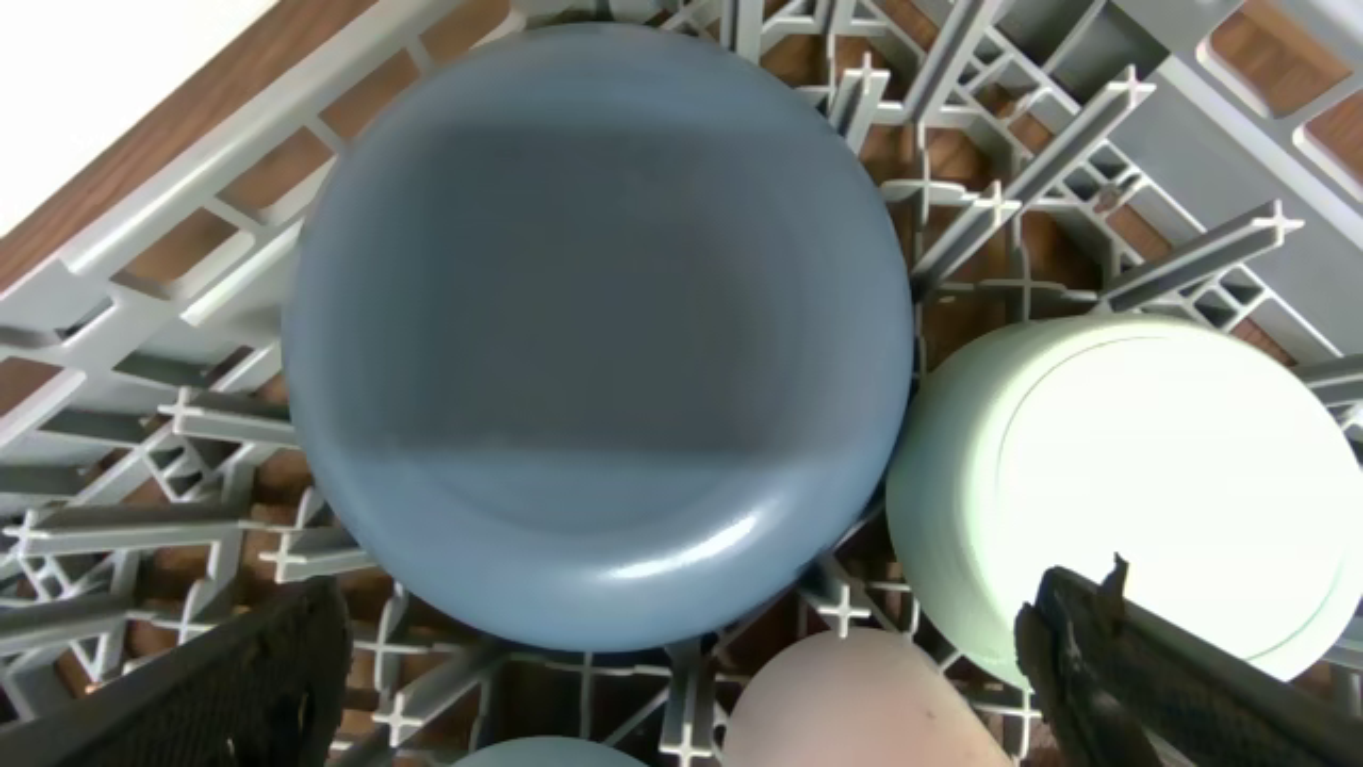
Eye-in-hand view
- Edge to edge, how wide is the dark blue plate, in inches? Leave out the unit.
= 6.8
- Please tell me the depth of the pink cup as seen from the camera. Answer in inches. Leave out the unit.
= 7.1
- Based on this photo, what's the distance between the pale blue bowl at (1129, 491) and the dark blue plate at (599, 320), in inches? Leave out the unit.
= 5.6
